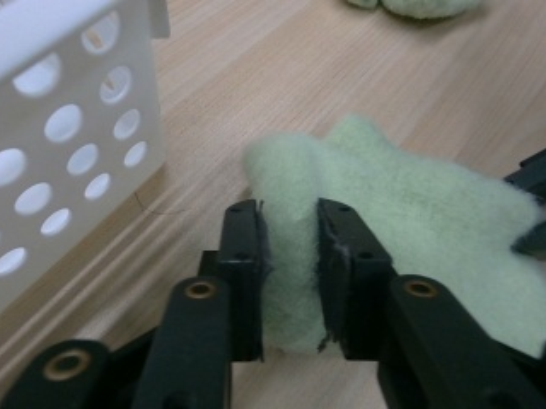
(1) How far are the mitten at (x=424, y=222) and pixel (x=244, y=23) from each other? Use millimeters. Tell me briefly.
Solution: The mitten at (x=424, y=222) and pixel (x=244, y=23) sit about 131 millimeters from each other.
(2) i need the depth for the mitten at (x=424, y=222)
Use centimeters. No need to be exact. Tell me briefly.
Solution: The mitten at (x=424, y=222) appears at a camera distance of 10 centimeters.
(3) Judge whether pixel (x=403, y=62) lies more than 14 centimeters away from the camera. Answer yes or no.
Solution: yes
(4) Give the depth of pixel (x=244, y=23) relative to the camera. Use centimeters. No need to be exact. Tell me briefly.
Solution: From the lens, pixel (x=244, y=23) is about 18 centimeters away.
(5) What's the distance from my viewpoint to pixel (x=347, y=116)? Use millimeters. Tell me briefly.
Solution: The camera is separated from pixel (x=347, y=116) by 156 millimeters.
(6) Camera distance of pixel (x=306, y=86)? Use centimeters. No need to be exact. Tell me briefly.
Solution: Pixel (x=306, y=86) appears at a camera distance of 17 centimeters.
